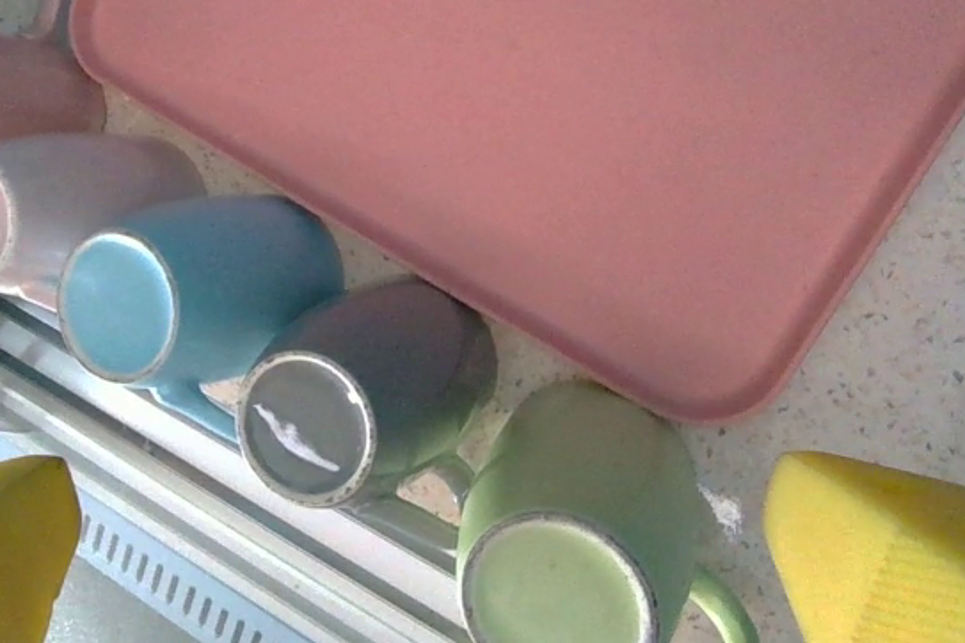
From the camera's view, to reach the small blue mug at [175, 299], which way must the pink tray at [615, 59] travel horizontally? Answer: Left
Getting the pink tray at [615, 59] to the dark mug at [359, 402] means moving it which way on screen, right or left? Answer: Left
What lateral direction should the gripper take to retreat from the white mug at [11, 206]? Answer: Right
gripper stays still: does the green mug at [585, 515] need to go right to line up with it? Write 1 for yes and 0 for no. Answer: 0
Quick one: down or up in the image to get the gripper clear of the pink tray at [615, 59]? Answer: Down
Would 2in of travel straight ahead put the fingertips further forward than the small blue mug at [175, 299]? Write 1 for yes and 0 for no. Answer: 0
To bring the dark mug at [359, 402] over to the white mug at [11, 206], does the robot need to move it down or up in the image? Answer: Up
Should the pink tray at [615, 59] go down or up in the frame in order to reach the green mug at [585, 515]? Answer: Down
